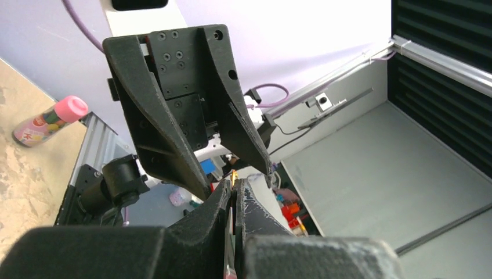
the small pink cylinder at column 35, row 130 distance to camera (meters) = 0.445
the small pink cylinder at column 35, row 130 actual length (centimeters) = 13.5
